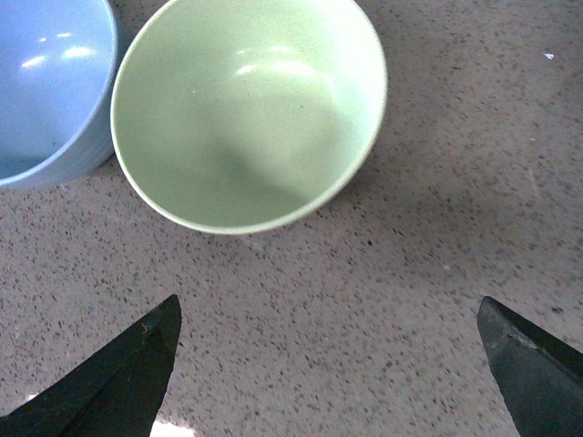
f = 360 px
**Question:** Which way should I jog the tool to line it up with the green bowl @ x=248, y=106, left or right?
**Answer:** left

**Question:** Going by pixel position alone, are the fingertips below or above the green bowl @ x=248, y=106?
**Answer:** below

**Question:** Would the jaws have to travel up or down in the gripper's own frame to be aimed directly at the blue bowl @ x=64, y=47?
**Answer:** up

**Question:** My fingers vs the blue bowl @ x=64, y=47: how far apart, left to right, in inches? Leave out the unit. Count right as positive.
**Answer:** -6.7

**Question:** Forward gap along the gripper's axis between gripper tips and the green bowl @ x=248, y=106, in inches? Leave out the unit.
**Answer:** 6.1

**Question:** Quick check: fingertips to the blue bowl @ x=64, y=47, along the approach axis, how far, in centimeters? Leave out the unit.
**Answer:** 20.6

